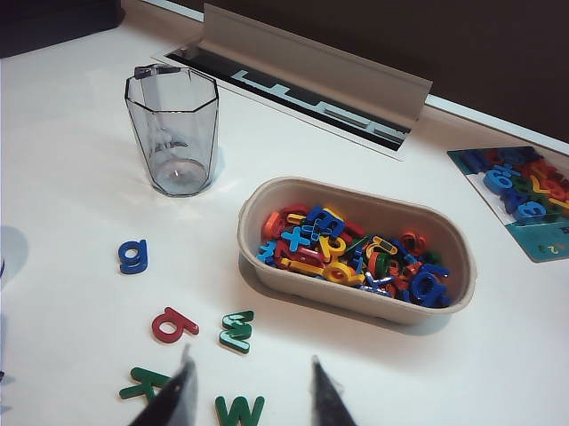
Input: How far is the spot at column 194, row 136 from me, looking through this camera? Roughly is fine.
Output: Approx. 0.35 meters
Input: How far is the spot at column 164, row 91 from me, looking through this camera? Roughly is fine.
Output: Approx. 0.39 meters
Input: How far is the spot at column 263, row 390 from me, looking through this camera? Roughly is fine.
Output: Approx. 0.28 meters
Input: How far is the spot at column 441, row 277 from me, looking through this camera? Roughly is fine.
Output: Approx. 0.33 meters
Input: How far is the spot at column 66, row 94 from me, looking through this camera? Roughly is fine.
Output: Approx. 0.51 meters
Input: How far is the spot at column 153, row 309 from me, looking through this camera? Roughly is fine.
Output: Approx. 0.32 meters
